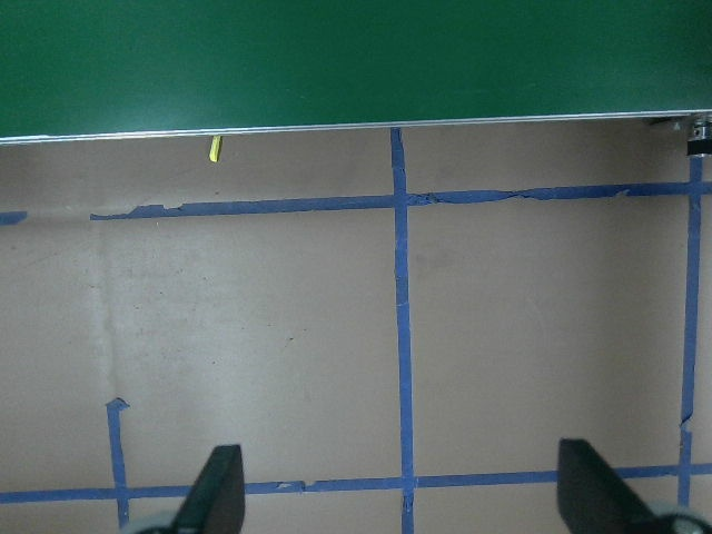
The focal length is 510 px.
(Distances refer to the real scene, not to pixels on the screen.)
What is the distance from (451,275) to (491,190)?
7.7 centimetres

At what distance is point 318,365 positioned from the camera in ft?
1.436

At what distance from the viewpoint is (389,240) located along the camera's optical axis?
0.426 meters

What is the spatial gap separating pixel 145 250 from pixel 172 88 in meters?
0.146

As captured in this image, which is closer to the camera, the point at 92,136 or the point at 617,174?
the point at 92,136

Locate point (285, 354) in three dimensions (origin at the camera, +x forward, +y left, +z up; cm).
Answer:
(43.7, 6.4, -7.5)

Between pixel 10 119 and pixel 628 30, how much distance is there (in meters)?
0.414

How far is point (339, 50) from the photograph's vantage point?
339 millimetres

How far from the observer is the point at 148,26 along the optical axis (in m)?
0.337

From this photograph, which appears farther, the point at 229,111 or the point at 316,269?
the point at 316,269

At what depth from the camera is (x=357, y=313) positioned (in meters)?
0.433

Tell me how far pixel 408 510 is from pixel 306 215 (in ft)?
0.896

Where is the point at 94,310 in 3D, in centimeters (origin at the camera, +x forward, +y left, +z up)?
(43.1, 22.4, -3.8)

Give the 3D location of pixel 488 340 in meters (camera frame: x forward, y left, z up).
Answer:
(0.436, -0.109, -0.063)

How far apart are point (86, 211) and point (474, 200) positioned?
0.318 m

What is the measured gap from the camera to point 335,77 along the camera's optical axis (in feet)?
1.114

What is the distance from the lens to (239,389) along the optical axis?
440 millimetres

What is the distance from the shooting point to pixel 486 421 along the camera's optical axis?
444mm

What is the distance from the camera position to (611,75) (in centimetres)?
34.1

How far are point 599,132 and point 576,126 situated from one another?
0.019 m
